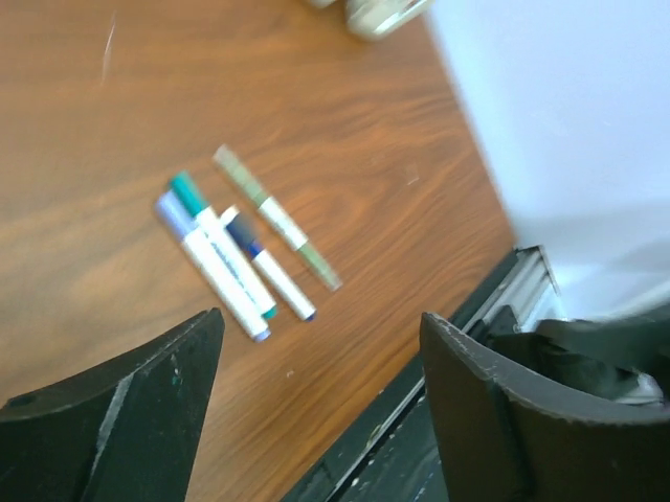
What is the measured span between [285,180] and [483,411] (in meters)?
0.305

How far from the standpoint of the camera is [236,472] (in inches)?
10.71

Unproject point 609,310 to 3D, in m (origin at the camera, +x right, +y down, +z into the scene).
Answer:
(0.458, 0.095, 0.690)

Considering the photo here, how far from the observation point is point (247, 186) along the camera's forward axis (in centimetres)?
32.7

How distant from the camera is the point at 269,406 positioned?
30.1 centimetres

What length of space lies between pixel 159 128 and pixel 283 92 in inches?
5.35

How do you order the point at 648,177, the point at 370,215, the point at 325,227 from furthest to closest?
1. the point at 648,177
2. the point at 370,215
3. the point at 325,227

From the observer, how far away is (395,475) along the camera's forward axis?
0.365 meters

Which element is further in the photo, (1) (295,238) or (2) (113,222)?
(1) (295,238)

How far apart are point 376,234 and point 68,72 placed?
28.9 cm

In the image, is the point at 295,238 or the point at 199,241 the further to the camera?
the point at 295,238

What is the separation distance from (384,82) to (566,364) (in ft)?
1.268

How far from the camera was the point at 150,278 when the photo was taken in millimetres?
264

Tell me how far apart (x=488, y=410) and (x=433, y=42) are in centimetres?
68.1

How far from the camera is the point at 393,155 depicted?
1.601 feet

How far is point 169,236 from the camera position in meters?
0.279

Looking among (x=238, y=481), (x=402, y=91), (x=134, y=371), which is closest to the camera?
(x=134, y=371)

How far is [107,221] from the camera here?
0.254 meters

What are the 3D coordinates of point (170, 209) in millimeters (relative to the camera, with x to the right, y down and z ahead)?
(-118, -31, 279)

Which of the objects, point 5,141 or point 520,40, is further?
point 520,40

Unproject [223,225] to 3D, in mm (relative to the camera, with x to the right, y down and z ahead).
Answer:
(-87, -21, 302)

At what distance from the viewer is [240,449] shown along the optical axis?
0.912 feet

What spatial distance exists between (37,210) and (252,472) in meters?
0.214
